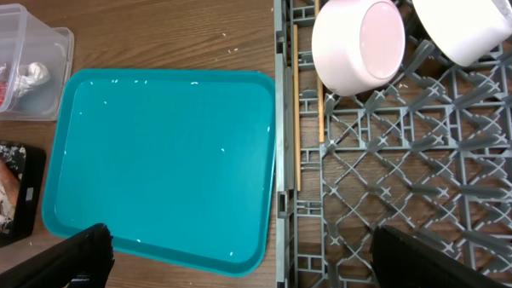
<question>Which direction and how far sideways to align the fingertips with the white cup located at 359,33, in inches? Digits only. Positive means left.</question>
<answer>-4.6</answer>
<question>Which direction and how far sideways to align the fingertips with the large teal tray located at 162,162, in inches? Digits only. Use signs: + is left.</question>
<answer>5.3</answer>
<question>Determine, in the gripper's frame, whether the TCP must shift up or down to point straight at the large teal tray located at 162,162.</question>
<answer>down</answer>
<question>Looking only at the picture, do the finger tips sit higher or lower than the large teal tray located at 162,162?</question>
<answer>lower</answer>
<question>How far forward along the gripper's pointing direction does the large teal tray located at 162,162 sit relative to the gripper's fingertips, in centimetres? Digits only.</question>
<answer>32.7</answer>
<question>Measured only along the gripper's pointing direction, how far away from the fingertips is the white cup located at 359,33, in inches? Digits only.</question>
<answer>8.9</answer>
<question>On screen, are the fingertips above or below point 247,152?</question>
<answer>below</answer>
